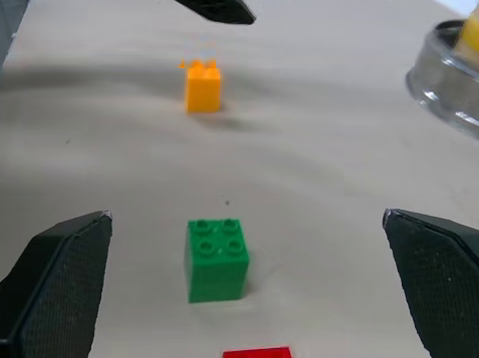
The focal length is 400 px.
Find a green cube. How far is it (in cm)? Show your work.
Location: (217, 258)
Edges: (215, 220), (218, 300)
Apparent span = √((218 − 215)² + (300 − 220)²) = 80 px
Actual span ≈ 4.4 cm
Depth = focal length × actual span ÷ apparent span = 400 × 4.4 ÷ 80 = 22.0 cm
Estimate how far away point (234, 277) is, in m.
0.212
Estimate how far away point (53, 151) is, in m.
0.297
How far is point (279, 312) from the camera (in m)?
0.220
